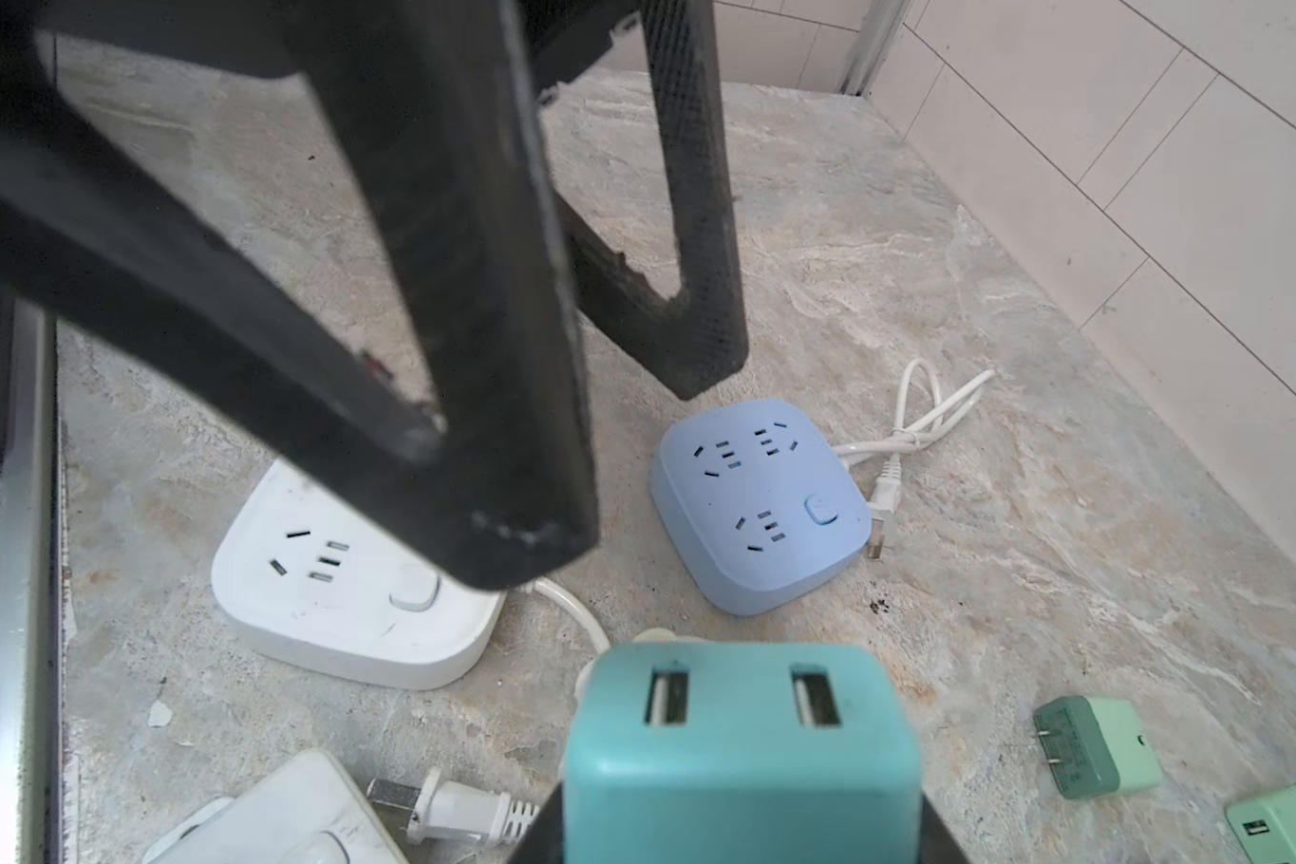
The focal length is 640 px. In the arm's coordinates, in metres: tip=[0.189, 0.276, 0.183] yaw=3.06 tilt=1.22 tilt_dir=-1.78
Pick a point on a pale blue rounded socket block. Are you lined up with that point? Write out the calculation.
Pale blue rounded socket block: at (754, 511)
Where the gripper would land if lowered vertically: (712, 821)
Offset right in the image ≈ 0.066 m
Offset up in the image ≈ 0.163 m
Image right, in the arm's axes = (cos(yaw), sin(yaw)) = (cos(3.06), sin(3.06)) = (-0.997, 0.082)
Image up, in the arm's axes = (-sin(yaw), cos(yaw)) = (-0.082, -0.997)
Move = offset right · image right + offset up · image up = 0.066 · (-0.997, 0.082) + 0.163 · (-0.082, -0.997) = (-0.079, -0.157) m
Target = tip + move = (0.189, 0.276) + (-0.079, -0.157) = (0.110, 0.119) m
Length of the move = √((-0.079)² + (-0.157)²) = 0.176 m
Lined up (within 0.02 m)? 0.176 ≥ 0.02, so no
